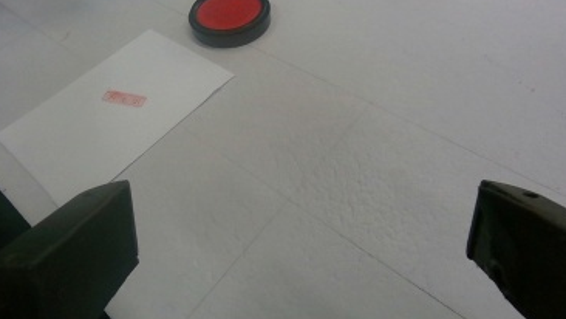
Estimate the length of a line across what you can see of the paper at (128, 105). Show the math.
Actual span ~ 14.6 cm
Opposite edges: (30, 173), (199, 57)
Span in pixels = sqrt((199 - 30)**2 + (173 - 57)**2) = 205 px
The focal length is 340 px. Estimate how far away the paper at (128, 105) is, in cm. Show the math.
Depth = focal length * actual span / span in pixels = 340 * 14.6 / 205 = 24.2 cm
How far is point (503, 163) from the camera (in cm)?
19.7
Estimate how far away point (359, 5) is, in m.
0.29
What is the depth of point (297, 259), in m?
0.18
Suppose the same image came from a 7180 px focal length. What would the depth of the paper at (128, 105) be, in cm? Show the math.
Depth = focal length * actual span / span in pixels = 7180 * 14.6 / 205 = 511.4 cm
